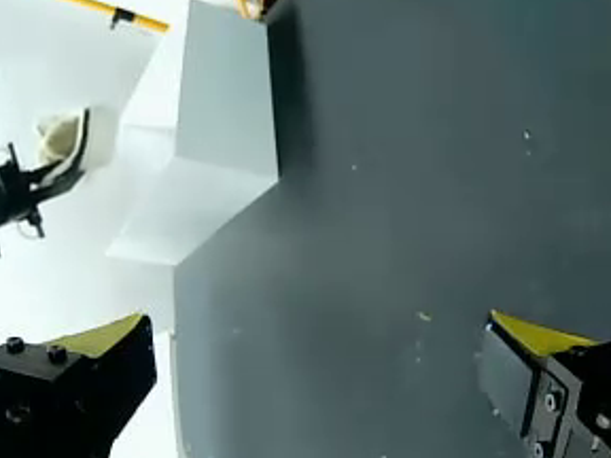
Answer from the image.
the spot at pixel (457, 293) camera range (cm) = 32.6
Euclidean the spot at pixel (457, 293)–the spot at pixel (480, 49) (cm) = 19.9
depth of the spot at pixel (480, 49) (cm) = 32.9
